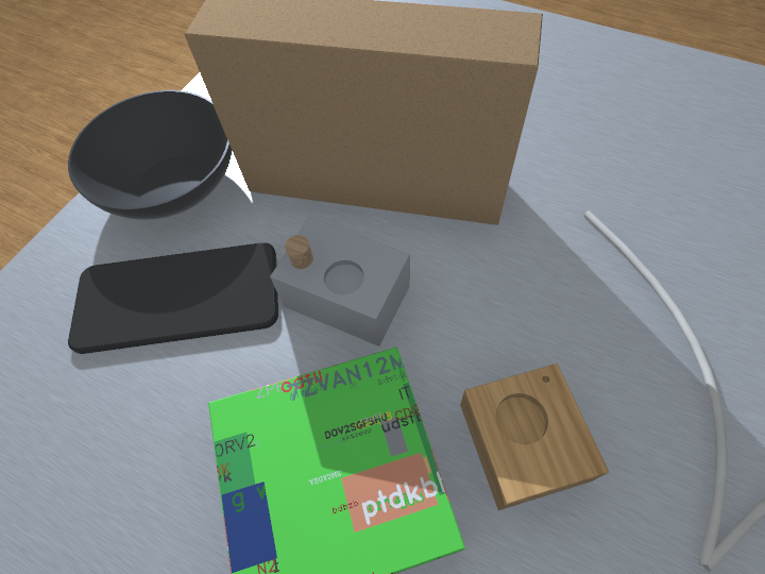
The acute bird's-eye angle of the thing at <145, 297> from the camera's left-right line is 8°.
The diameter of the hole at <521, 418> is 1.2 inches.
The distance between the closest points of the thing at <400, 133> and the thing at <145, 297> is 2.1 inches.
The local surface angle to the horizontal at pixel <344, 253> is 0°.
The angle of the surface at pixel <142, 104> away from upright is 12°.
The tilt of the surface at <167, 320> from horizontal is 0°.
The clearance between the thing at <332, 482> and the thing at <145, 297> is 2.1 inches.
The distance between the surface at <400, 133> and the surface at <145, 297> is 9.1 inches.
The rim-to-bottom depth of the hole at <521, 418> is 0.3 inches.
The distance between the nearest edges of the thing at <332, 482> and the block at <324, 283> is 0.6 inches.
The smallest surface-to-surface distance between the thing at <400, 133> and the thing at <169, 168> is 0.2 inches.
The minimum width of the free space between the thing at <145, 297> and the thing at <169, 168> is 1.2 inches.
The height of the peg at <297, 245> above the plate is 0.7 inches.
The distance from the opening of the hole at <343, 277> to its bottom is 0.2 inches.
